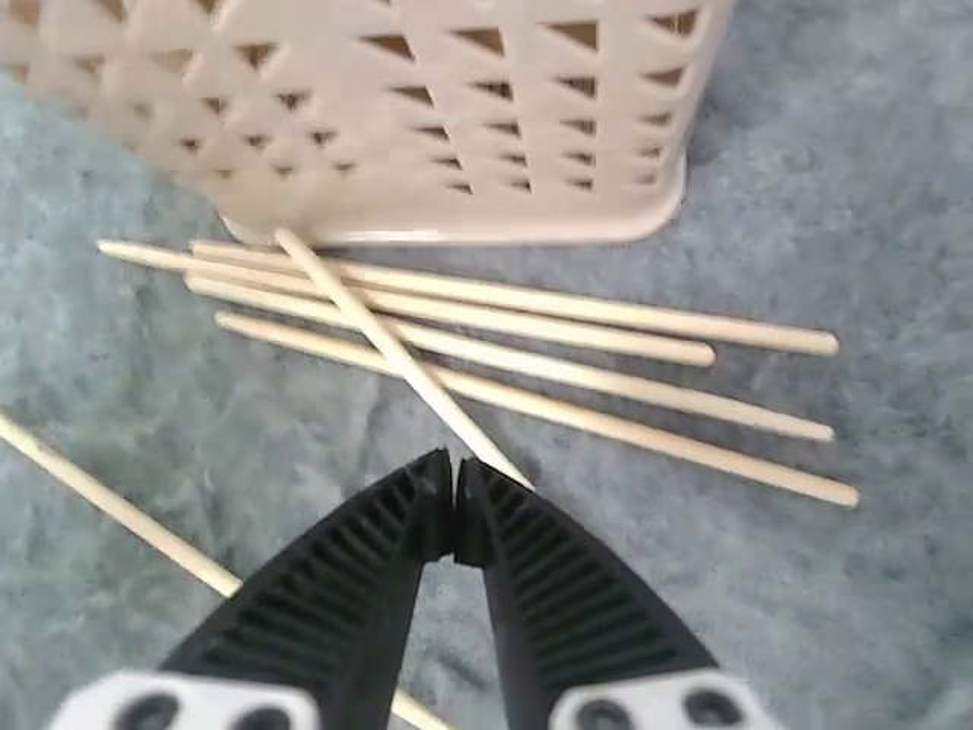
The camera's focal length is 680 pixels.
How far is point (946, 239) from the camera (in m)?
0.19
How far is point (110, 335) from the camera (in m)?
0.22
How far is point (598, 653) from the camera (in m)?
0.09
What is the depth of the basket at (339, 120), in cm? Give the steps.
Actual span ≈ 12.5 cm
Edge pixels: (87, 121), (690, 121)
Span in pixels = 690 - 87 = 603 px
Distance from the camera = focal length × actual span / span in pixels = 680 × 12.5 / 603 = 14.1 cm
